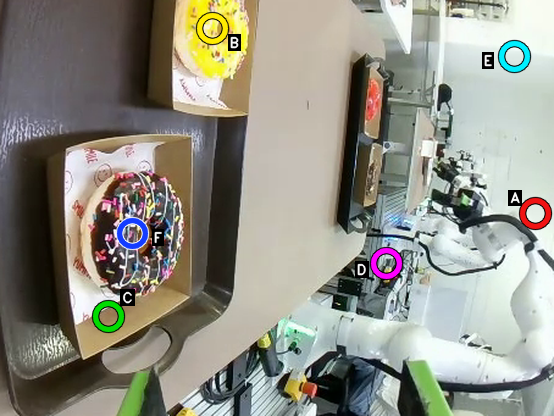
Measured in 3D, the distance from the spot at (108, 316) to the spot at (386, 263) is 8.2 feet.
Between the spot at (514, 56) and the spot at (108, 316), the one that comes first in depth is the spot at (108, 316).
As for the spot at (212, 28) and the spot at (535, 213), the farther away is the spot at (535, 213).
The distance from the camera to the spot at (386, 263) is 8.8 feet.
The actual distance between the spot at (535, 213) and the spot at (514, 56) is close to 5.9 feet.
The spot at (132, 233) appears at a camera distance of 1.0 feet.
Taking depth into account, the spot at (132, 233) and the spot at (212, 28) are 0.6 feet apart.
